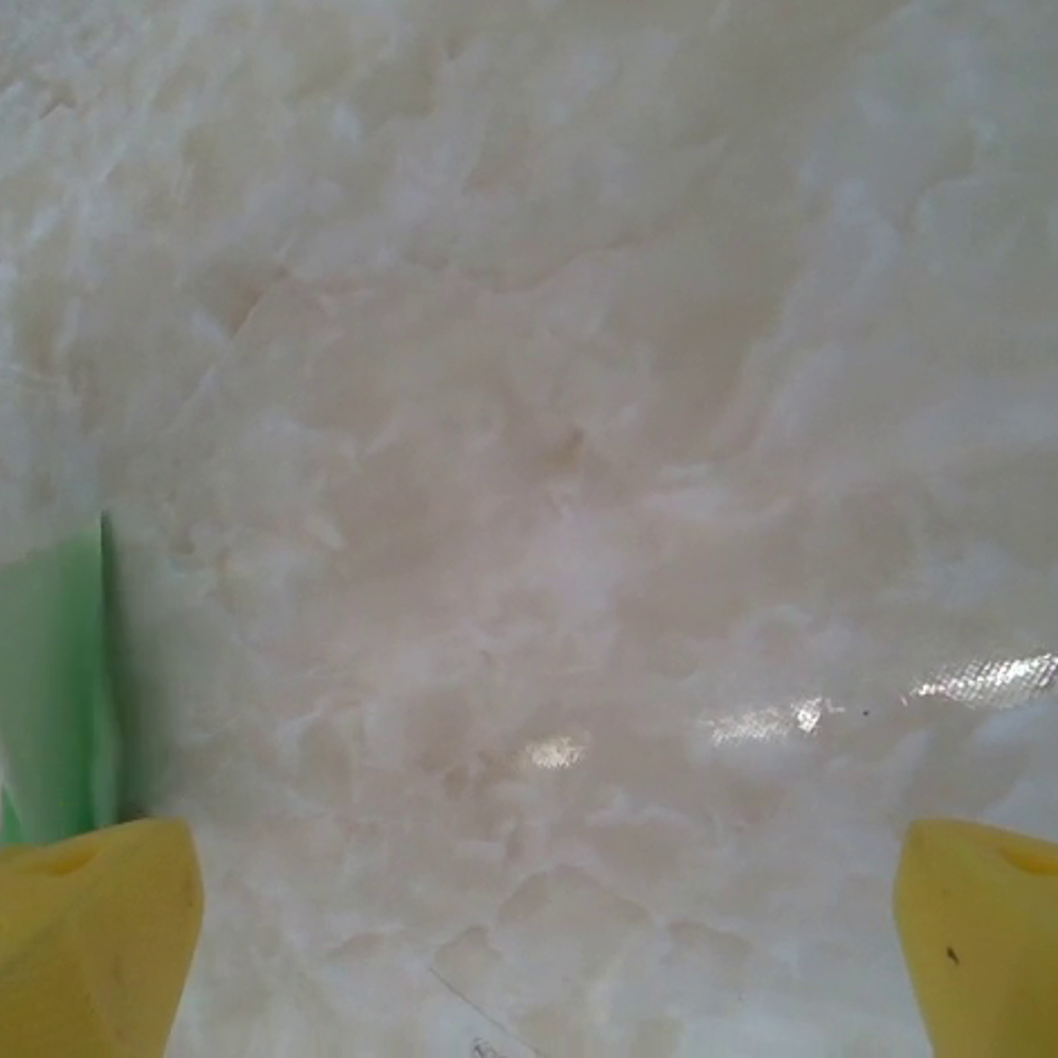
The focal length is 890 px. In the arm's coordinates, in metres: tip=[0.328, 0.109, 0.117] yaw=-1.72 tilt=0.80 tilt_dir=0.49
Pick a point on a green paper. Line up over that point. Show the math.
Green paper: at (61, 621)
Going straight down, the gripper lands at: (819, 765)
Error right in the picture: about -0.268 m
Error up in the picture: about 0.039 m
Picture right, in the arm's axes = (cos(yaw), sin(yaw)) = (cos(-1.72), sin(-1.72)) = (-0.149, -0.989)
Picture up, in the arm's axes = (-sin(yaw), cos(yaw)) = (0.989, -0.149)
Move = error right * picture right + error up * picture up = -0.268 * (-0.149, -0.989) + 0.039 * (0.989, -0.149) = (0.079, 0.259) m
Target = tip + move = (0.328, 0.109) + (0.079, 0.259) = (0.407, 0.368) m
Distance to move = sqrt(0.079^2 + 0.259^2) = 0.271 m
Already lined up (within 0.02 m)? 0.271 >= 0.02, so no
